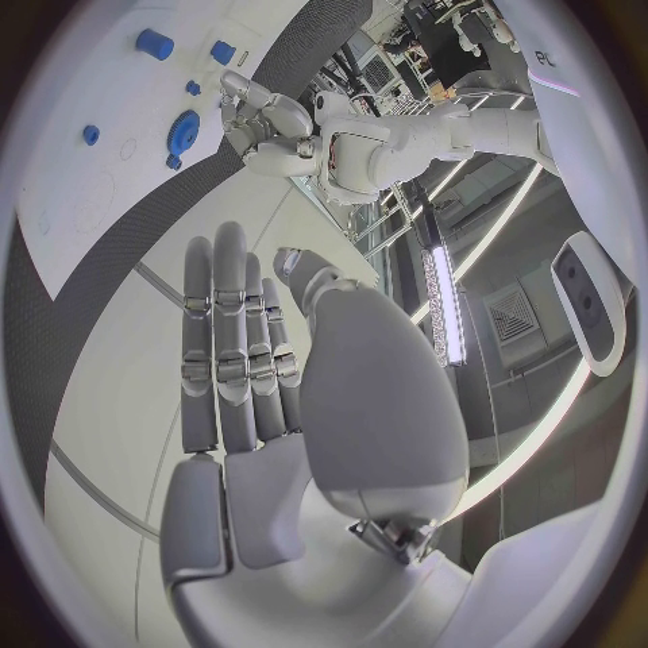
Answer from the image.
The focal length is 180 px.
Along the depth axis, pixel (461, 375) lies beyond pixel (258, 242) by 0.82 metres.
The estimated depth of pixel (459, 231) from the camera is 2.38 metres.
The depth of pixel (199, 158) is 0.27 metres.
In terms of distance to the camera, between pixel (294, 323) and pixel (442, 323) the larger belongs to pixel (294, 323).
